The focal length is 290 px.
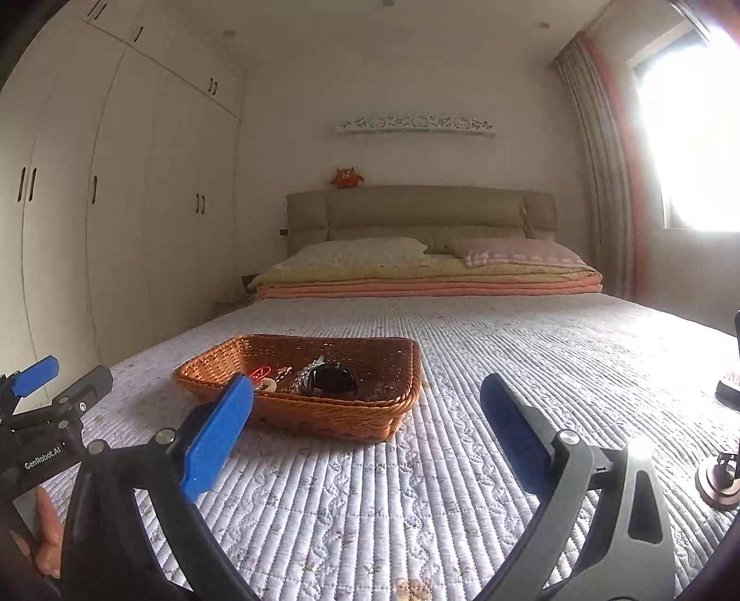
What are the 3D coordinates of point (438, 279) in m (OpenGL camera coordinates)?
(0.303, 0.091, -1.207)

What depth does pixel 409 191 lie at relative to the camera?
1.75 m

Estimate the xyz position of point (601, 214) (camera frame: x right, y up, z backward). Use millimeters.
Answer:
(1757, 651, -1539)

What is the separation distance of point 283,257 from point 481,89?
2067 mm

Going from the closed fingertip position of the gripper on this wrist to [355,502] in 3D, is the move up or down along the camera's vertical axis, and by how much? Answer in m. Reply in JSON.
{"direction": "down", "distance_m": 0.124}

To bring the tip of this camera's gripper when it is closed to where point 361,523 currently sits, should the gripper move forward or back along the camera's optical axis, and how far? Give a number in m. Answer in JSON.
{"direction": "forward", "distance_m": 0.033}

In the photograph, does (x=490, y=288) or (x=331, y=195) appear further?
(x=331, y=195)

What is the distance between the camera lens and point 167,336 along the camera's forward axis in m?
1.29

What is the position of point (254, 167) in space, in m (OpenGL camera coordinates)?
(-0.890, 1.044, -1.931)

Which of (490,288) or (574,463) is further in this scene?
(490,288)

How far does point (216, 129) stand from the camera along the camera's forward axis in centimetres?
159.8

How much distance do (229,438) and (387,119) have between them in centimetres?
213.0

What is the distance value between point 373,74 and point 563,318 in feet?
7.08

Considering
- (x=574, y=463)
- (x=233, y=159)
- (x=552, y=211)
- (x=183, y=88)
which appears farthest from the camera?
(x=233, y=159)

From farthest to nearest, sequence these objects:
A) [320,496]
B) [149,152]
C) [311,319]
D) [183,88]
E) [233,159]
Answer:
[233,159] → [183,88] → [149,152] → [311,319] → [320,496]

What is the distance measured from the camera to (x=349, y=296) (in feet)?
4.03

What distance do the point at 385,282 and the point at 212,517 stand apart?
1.13 m

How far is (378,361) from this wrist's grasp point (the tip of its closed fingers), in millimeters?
275

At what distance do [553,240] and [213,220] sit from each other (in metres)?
2.39

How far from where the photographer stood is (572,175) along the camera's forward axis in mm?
1695

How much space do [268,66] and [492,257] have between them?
2433 mm

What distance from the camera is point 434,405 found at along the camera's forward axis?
0.33 m

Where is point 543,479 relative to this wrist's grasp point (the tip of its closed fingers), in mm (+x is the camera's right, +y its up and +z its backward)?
(48, -14, 72)

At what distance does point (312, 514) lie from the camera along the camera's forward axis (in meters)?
0.17

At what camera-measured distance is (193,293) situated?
1543 mm

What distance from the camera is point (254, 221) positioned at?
2003 millimetres

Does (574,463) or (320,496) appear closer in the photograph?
(574,463)
